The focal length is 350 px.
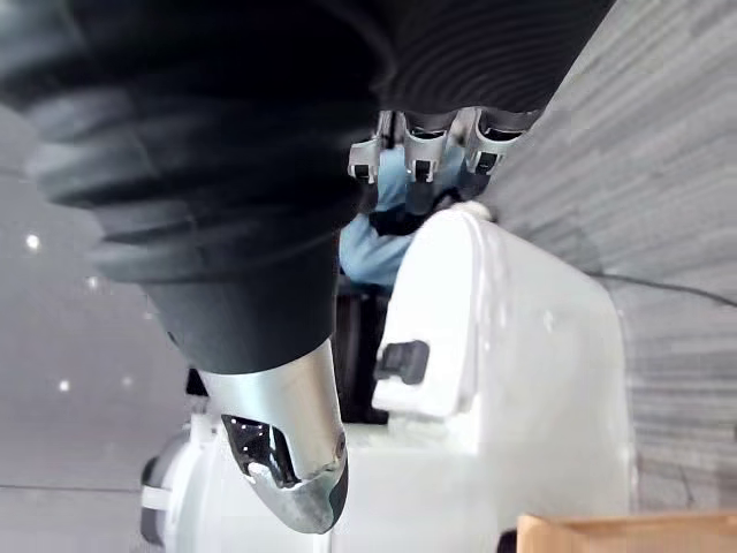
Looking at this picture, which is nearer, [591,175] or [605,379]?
[605,379]

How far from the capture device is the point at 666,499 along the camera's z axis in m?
0.598

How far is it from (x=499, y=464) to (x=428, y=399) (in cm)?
14.6

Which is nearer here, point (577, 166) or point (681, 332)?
point (681, 332)

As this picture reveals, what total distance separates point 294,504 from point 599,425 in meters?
0.764

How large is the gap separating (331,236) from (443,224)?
2.416ft

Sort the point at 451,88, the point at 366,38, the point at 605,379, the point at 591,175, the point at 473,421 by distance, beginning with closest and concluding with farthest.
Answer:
the point at 366,38, the point at 451,88, the point at 473,421, the point at 605,379, the point at 591,175

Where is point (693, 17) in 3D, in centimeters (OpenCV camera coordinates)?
(70.0, -56.7, 70.1)

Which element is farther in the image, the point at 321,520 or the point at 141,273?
the point at 321,520

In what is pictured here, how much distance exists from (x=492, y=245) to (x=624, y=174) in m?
0.430

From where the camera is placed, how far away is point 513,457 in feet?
1.801

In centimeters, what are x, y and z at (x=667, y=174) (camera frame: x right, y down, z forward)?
(63.2, -23.4, 71.2)

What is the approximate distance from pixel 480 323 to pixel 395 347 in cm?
23.1

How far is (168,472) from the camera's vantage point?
437 mm

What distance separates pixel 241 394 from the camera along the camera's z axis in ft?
0.197

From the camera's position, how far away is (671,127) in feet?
2.358

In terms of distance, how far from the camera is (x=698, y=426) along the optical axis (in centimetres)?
58.3

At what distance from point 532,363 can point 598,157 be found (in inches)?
24.07

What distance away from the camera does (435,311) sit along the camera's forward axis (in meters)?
0.689

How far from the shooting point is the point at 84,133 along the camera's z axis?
4.0 cm

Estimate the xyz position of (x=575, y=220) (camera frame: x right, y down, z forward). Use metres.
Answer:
(0.562, -0.177, 0.911)

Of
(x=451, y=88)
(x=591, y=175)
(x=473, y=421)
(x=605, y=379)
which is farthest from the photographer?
(x=591, y=175)

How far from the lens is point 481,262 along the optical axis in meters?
0.628
